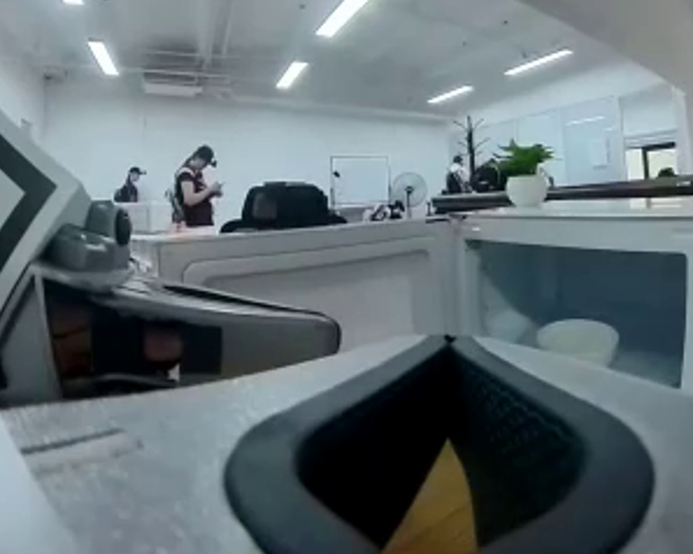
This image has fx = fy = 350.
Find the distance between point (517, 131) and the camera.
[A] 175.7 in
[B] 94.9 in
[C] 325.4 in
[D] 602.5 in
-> A
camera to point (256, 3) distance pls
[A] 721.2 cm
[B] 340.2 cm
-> B
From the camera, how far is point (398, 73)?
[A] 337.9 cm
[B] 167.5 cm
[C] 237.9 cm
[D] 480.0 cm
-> D
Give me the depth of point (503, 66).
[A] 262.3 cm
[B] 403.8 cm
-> B
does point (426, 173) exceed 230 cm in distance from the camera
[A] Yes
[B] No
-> A
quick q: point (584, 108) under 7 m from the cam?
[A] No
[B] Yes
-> B
